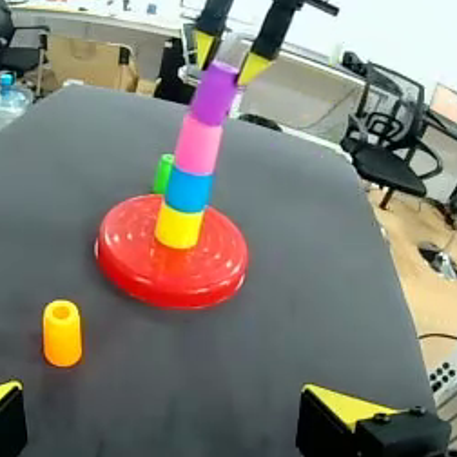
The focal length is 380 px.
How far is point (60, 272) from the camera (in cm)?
38.6
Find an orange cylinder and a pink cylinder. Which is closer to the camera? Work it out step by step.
Orange cylinder: pixel (62, 316), depth ≈ 28.9 cm
Pink cylinder: pixel (198, 144), depth ≈ 34.9 cm
Compare the depths: 28.9 < 34.9
Answer: orange cylinder
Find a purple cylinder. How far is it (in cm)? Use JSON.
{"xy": [214, 95], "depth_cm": 31.9}
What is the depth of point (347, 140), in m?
2.160
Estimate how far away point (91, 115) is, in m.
0.737
